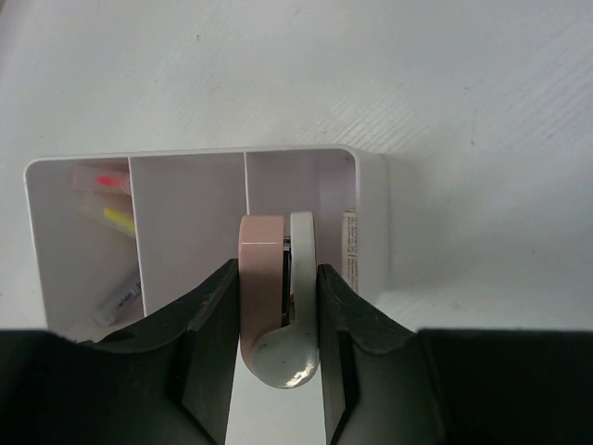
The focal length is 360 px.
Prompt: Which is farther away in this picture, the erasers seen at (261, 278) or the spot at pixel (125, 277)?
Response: spot at pixel (125, 277)

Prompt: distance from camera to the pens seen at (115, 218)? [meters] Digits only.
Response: 0.201

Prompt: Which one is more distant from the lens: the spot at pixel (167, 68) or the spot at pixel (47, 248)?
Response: spot at pixel (167, 68)

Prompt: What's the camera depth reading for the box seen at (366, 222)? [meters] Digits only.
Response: 0.178

